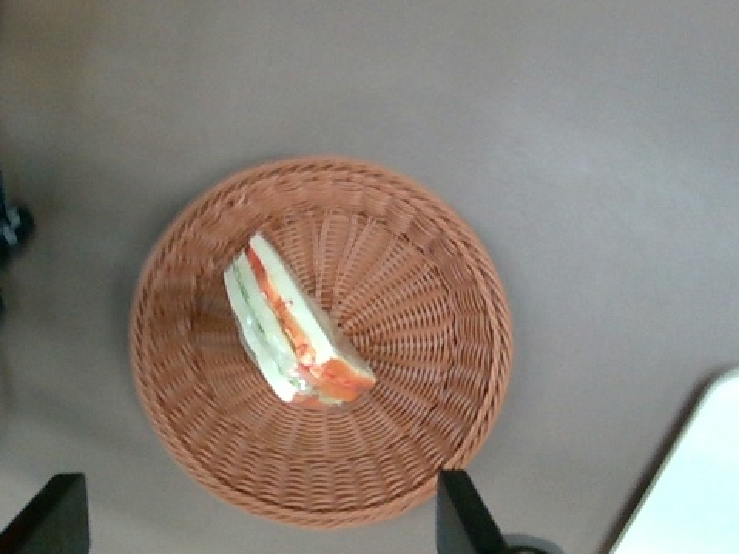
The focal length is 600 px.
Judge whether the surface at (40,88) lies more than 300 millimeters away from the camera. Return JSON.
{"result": true}

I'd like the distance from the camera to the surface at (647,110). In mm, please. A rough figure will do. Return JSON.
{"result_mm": 483}

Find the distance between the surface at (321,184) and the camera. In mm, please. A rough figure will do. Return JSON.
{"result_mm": 451}

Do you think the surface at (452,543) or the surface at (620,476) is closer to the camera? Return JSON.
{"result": "surface at (452,543)"}

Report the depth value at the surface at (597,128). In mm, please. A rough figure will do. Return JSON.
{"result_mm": 486}

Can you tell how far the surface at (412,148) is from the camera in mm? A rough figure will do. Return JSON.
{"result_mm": 492}

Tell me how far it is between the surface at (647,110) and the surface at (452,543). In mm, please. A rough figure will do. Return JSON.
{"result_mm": 446}

